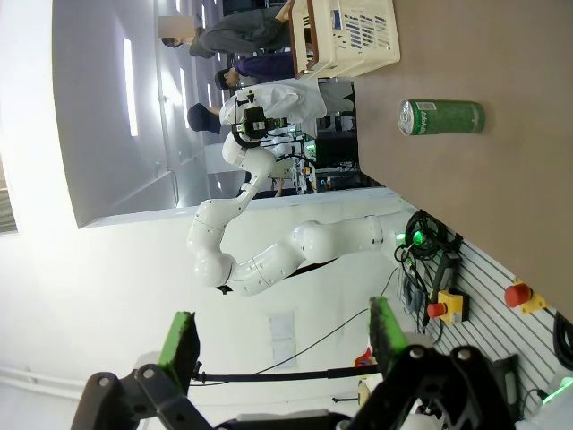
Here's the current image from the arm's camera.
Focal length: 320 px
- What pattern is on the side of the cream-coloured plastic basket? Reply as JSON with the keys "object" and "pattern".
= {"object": "basket", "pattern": "rows of small holes"}
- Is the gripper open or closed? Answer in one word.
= Open
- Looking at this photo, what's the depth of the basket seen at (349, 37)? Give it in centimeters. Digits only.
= 62.4
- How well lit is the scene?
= Brightly lit indoors
